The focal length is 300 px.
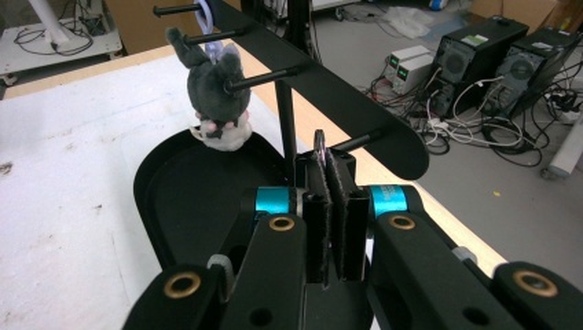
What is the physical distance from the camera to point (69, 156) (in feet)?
1.265

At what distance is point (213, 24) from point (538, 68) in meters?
1.466

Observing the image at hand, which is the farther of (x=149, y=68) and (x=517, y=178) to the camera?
(x=517, y=178)

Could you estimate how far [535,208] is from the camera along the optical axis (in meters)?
1.110

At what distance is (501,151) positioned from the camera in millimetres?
1311

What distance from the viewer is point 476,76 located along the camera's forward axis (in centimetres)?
131.3

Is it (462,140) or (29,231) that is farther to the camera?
(462,140)

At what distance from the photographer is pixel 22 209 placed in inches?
12.99

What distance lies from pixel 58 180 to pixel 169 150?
0.137m

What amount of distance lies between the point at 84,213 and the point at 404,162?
345 millimetres

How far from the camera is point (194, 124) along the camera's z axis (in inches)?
16.80

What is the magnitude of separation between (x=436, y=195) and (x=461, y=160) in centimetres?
24.8

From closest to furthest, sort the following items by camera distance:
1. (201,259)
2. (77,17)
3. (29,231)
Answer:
1. (201,259)
2. (29,231)
3. (77,17)

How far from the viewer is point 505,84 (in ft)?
4.380

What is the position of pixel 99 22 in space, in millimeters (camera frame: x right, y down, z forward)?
(-1211, -894, 1869)

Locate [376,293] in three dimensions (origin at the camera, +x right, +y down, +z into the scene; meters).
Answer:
(0.021, 0.032, 0.073)

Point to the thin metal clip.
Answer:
(318, 146)

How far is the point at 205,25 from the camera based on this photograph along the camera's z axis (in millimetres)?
256
